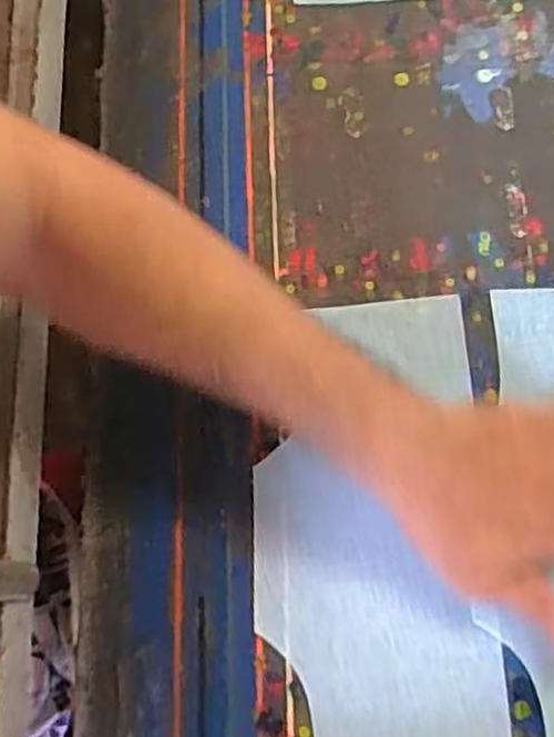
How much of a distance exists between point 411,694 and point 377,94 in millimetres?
374

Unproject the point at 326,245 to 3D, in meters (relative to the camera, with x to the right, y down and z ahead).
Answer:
(0.032, -0.082, 0.505)

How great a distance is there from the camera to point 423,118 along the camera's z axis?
1.699 feet

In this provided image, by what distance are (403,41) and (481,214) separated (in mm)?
139

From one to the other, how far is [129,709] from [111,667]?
2.4 cm

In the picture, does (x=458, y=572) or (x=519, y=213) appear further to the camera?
(x=519, y=213)

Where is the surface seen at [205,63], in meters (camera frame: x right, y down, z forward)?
(-0.051, -0.217, 0.537)

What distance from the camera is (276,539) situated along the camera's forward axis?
478mm

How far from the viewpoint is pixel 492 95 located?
0.518 metres

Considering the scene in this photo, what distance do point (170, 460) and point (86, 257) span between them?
17.1 centimetres

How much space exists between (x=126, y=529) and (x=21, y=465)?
7.3cm

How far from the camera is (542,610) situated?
0.451m

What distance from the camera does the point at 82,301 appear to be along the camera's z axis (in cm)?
38.3

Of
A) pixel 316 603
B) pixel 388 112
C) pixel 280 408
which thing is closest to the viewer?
pixel 280 408

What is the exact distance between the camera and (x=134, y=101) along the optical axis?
537mm

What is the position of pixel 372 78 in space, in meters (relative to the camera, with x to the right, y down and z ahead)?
(0.067, -0.203, 0.525)

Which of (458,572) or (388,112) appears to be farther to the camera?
(388,112)

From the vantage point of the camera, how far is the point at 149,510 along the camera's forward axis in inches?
19.28

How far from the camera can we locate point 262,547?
47.8cm

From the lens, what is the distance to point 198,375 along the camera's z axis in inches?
16.35

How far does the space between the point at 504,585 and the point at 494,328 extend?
0.497 feet

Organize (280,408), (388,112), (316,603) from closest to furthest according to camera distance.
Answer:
(280,408), (316,603), (388,112)

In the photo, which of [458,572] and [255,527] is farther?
[255,527]
